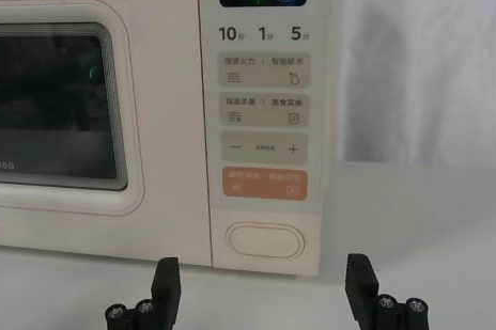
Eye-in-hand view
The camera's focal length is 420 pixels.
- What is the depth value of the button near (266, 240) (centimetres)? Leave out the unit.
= 30.6
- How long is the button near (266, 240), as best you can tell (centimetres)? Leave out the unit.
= 5.6
